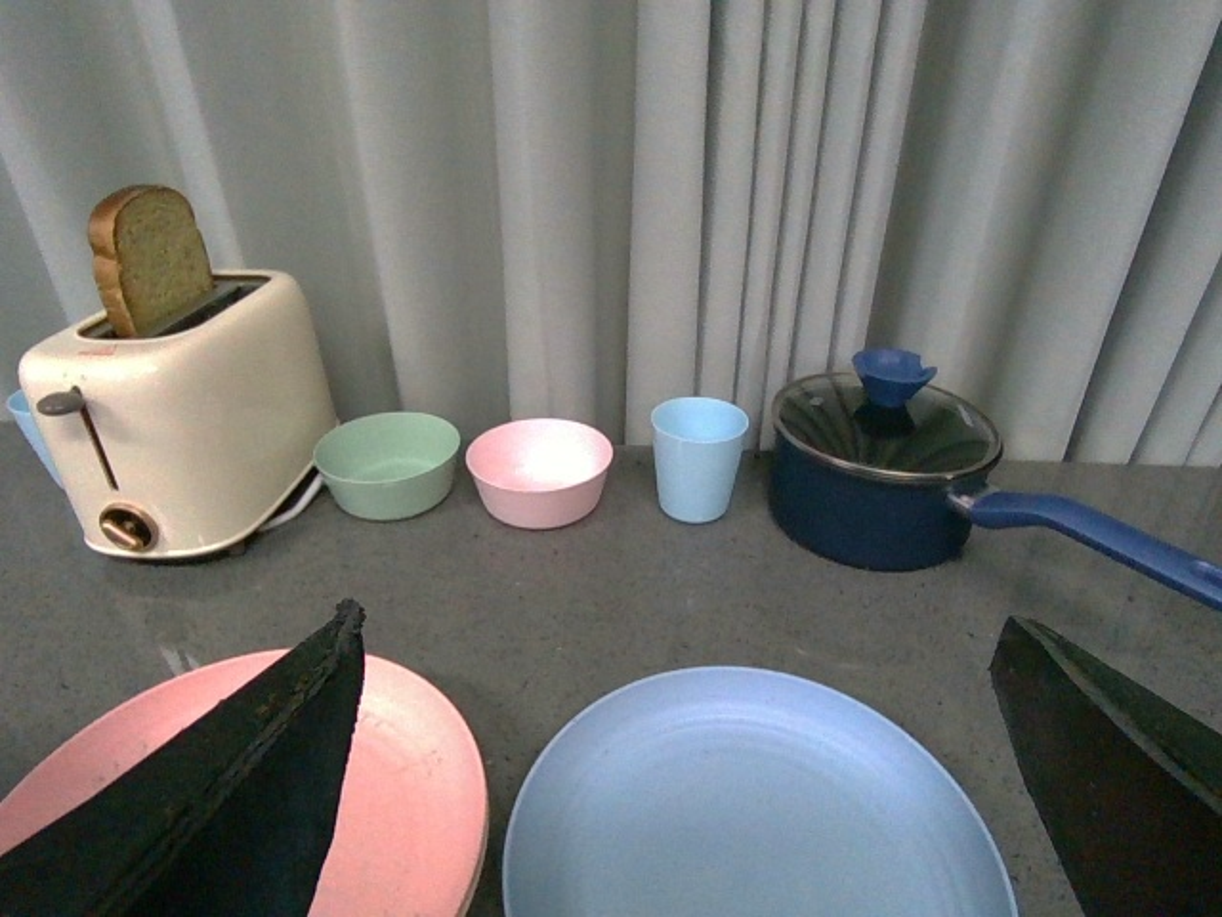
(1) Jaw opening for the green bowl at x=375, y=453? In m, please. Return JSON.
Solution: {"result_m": 0.111}
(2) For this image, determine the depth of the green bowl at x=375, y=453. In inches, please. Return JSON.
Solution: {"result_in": 26.6}
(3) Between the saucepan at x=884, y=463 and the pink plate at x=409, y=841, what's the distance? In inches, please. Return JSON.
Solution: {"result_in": 14.9}
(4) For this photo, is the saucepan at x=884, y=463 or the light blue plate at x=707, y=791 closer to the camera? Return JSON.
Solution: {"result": "light blue plate"}
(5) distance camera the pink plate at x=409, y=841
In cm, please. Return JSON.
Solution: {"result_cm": 36.4}
